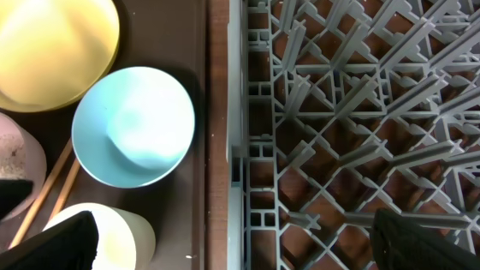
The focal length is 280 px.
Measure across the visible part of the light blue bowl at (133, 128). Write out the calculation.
Actual size ≈ 11.6 cm
Edges: (133, 68), (133, 187)
Size in pixels = 187 - 68 = 119 px
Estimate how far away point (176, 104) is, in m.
0.29
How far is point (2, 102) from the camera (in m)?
0.31
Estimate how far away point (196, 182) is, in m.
0.29
